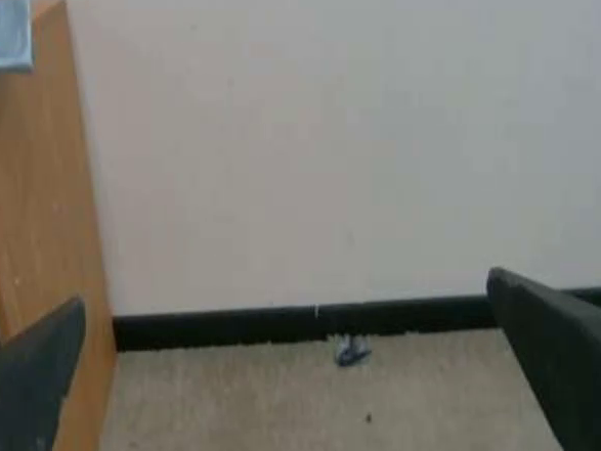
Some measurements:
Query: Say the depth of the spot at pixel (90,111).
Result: 71.2 cm
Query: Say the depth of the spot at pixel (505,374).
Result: 88.2 cm
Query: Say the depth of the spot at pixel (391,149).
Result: 81.9 cm
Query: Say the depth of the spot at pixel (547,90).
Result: 82.0 cm
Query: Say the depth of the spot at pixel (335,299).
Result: 92.1 cm
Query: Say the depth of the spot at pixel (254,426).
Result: 76.1 cm
